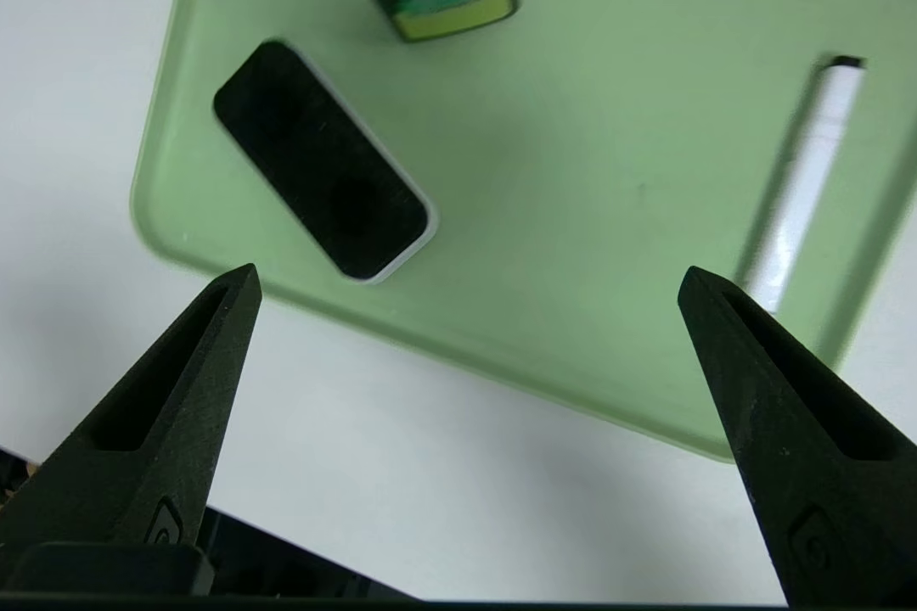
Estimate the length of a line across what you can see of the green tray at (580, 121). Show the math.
Real span ≈ 39.4 cm
Edges: (138, 228), (894, 228)
Span in pixels = 894 - 138 = 756 px
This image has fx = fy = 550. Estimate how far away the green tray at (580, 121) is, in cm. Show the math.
Distance = focal length · real span / span in pixels = 550 · 39.4 / 756 = 28.7 cm
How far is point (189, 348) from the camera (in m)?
0.092
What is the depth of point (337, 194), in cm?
27.1
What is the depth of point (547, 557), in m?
0.301
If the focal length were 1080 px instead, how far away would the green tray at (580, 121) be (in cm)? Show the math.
Distance = focal length · real span / span in pixels = 1080 · 39.4 / 756 = 56.3 cm
